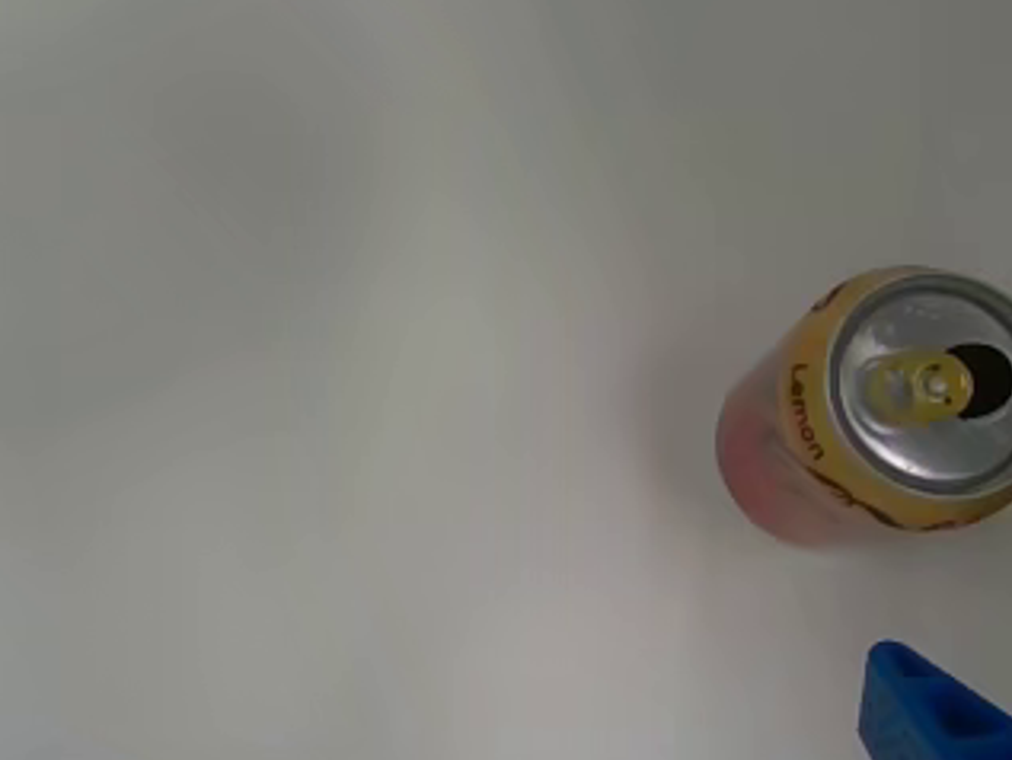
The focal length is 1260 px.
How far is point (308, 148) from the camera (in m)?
0.45
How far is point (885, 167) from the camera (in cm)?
43.4
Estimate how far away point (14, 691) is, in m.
0.41
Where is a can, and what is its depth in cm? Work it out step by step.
Position in the image: (882, 400)
Opposite edges: (867, 271), (901, 531)
Size in pixels = √((901 − 867)² + (531 − 271)²) = 262 px
True size ≈ 6.3 cm
Depth = focal length × true size ÷ size in pixels = 1260 × 6.3 ÷ 262 = 30.3 cm
